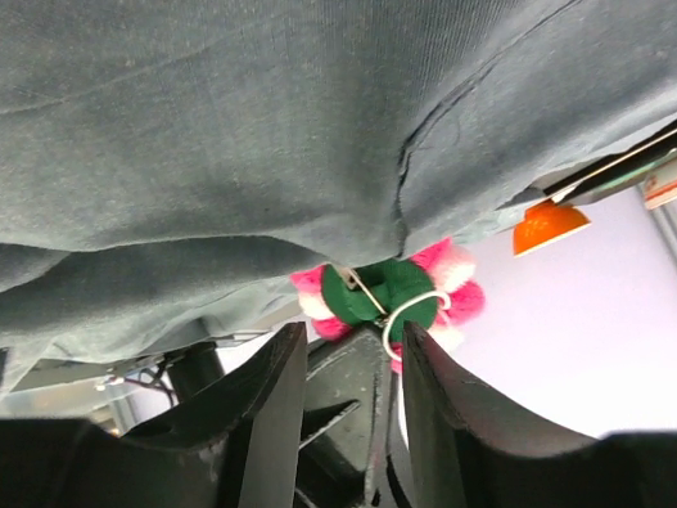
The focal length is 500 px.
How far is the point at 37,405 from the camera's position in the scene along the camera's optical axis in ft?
1.655

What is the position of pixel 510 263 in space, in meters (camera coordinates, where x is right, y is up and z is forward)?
(0.306, -0.016, 0.885)

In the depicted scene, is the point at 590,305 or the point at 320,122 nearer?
the point at 320,122

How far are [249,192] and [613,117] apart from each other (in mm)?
98

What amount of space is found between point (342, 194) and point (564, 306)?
844 mm

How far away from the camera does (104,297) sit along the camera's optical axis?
15.4 cm

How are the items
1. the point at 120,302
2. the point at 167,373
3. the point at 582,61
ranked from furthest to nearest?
the point at 167,373, the point at 120,302, the point at 582,61

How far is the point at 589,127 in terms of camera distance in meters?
0.132

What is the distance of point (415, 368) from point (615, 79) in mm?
93

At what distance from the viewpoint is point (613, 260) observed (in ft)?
2.860

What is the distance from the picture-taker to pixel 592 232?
2.898 ft

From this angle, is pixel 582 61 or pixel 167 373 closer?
pixel 582 61

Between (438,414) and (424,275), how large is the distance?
0.087 meters

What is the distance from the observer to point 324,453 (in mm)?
217

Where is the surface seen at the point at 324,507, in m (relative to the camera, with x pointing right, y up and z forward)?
(-0.006, -0.111, 0.216)

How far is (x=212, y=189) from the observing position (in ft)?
0.394

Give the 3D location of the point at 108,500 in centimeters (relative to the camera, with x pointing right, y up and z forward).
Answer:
(-1.7, -1.9, 3.7)

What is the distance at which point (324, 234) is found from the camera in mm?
138

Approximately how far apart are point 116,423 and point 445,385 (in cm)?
98.1

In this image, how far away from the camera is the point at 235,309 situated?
44.7 centimetres

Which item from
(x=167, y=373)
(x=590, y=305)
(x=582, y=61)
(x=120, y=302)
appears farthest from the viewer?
(x=590, y=305)

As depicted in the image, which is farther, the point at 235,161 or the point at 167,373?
the point at 167,373

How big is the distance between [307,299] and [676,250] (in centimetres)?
90.6
